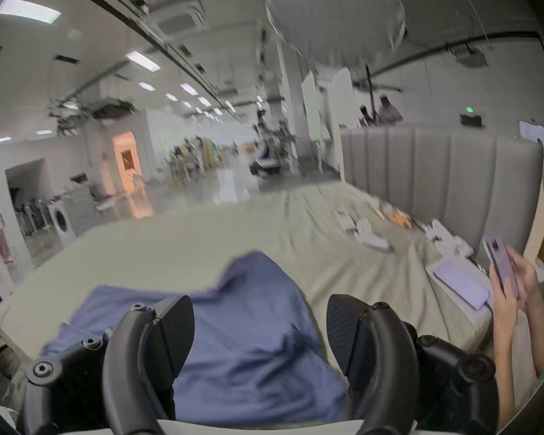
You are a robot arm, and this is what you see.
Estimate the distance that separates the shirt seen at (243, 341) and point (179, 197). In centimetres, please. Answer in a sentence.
The 3D distance between the shirt seen at (243, 341) and point (179, 197) comes to 408.9 centimetres.
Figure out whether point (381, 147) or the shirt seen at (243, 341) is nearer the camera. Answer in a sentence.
For the shirt seen at (243, 341) versus point (381, 147), closer to the camera is the shirt seen at (243, 341).
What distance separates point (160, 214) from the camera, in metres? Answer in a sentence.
The camera is separated from point (160, 214) by 1.133 metres.
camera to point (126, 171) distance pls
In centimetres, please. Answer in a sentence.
Point (126, 171) appears at a camera distance of 598.6 centimetres.
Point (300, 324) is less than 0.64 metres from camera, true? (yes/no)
yes
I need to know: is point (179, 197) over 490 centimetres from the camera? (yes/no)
no
